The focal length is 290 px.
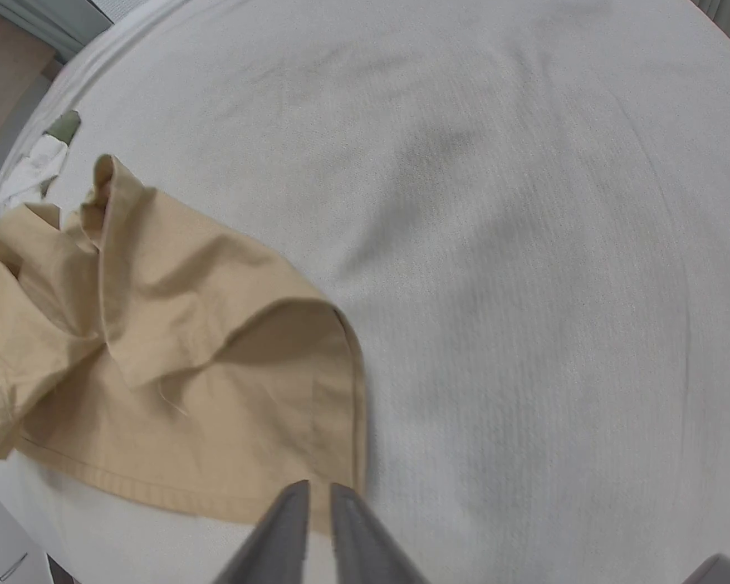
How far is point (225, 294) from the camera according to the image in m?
0.12

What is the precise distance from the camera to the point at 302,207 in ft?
0.50

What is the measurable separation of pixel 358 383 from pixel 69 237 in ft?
0.68

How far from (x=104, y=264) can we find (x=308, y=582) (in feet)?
0.64

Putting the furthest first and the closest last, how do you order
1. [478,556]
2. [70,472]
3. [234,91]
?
1. [234,91]
2. [70,472]
3. [478,556]

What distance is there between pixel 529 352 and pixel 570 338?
0.02 m

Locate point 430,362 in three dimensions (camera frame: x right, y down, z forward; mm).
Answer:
(27, 28, 117)

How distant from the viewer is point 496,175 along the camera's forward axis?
135 millimetres

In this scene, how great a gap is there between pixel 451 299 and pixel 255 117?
183 mm

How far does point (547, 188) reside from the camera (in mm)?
129

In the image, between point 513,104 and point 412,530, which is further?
point 513,104

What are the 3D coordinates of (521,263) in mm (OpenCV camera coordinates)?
(68, -14, 121)

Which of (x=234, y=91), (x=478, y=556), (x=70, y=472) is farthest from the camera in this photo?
(x=234, y=91)

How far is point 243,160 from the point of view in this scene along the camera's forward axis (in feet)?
0.57

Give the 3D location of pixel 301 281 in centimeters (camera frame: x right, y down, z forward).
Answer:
(-2.5, -0.4, 11.5)

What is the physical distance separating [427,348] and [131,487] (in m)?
0.18

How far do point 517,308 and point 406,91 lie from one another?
0.464 ft

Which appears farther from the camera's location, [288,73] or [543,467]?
[288,73]

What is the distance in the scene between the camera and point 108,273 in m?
0.12

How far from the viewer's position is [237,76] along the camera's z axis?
0.21 meters

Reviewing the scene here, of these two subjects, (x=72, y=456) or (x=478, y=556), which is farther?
(x=72, y=456)

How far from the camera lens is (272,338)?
0.11 meters

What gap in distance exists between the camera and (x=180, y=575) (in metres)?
0.10
